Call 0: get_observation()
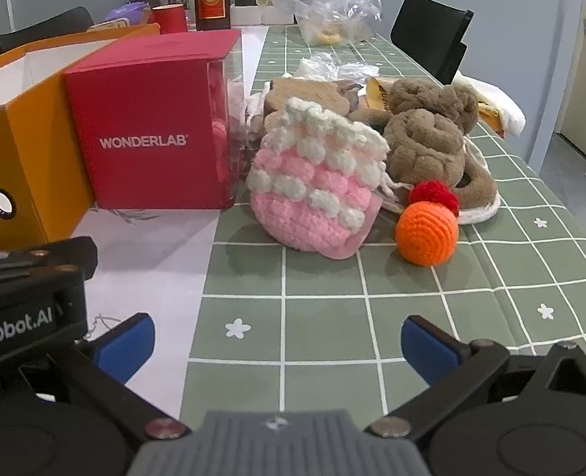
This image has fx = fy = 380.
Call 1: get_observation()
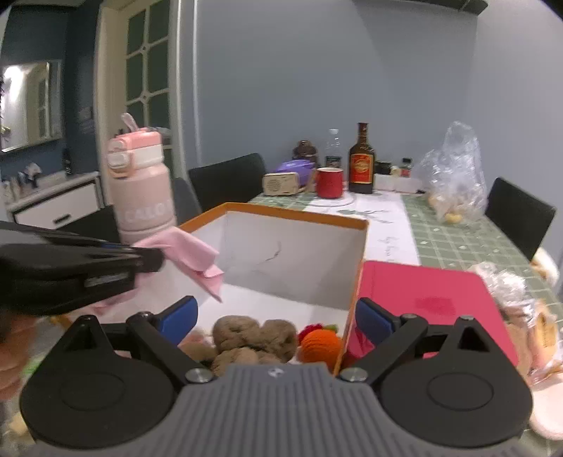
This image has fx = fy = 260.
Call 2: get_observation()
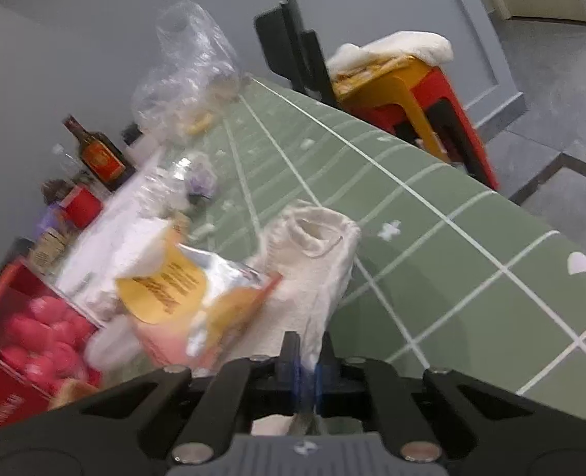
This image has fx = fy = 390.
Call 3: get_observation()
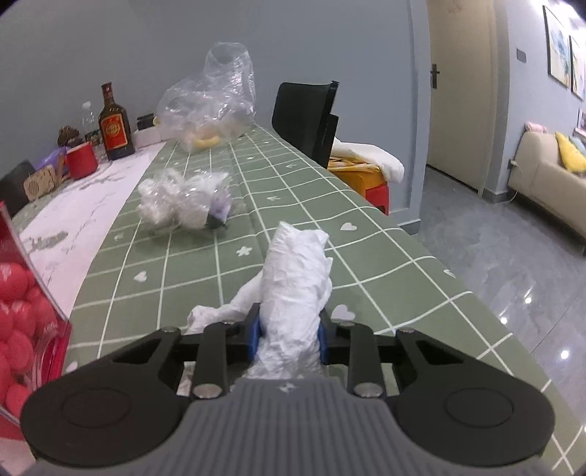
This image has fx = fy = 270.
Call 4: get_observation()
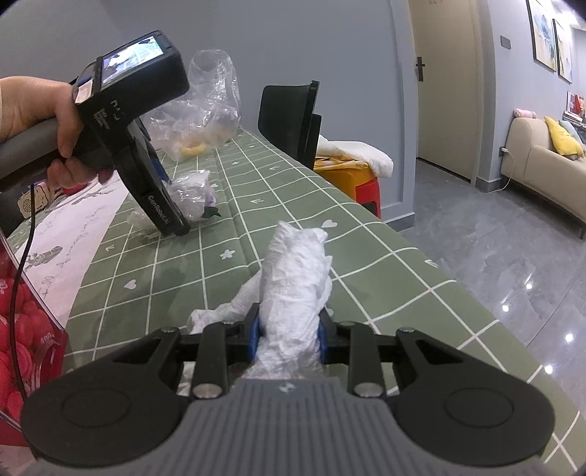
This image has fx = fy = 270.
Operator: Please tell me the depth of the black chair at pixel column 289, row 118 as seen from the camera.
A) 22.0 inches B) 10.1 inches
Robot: A)
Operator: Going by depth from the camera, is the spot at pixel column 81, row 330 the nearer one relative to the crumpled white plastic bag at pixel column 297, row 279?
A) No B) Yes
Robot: A)
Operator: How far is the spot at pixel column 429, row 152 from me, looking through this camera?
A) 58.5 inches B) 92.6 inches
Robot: B)
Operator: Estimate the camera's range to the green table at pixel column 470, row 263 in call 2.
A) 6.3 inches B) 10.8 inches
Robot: A)
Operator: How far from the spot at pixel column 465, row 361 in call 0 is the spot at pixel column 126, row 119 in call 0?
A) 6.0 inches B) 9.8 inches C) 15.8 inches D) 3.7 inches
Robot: B)
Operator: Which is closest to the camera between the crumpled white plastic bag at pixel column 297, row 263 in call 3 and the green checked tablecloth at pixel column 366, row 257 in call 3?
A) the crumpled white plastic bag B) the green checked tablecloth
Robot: A)
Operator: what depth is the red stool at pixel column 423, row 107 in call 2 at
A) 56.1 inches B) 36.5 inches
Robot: B)
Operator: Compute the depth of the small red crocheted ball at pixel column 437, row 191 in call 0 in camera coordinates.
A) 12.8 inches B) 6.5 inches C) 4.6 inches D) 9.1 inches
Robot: D)
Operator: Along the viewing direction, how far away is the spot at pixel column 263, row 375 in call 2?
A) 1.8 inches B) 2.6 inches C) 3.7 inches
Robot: C)
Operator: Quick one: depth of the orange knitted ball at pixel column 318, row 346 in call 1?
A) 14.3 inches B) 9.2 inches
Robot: B)
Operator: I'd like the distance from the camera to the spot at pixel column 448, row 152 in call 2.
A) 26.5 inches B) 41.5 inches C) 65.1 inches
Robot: B)
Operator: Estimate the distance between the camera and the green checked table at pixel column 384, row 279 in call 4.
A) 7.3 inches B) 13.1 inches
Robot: A)
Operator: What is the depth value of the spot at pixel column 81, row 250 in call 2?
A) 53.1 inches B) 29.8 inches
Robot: B)
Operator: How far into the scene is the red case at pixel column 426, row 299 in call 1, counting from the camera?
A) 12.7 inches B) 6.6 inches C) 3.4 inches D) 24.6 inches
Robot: B)
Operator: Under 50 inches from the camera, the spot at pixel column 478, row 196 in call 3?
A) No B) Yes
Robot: A)
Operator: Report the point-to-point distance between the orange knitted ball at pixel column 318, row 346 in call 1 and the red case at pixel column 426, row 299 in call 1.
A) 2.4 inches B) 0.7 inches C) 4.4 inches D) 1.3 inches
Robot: C)
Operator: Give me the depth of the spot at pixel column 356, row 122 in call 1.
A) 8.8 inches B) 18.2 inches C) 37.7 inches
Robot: C)
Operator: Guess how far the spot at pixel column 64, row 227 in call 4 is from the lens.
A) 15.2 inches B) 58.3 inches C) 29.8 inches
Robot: A)
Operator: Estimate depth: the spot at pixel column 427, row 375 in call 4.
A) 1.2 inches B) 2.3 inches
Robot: B)
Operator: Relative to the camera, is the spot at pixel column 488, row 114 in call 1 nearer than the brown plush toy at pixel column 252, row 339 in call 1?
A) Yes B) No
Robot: B)
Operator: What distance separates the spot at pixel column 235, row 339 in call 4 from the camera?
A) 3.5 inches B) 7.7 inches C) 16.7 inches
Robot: A)
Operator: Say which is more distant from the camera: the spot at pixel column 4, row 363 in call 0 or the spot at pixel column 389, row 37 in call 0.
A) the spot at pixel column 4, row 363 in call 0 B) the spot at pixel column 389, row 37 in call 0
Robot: B)
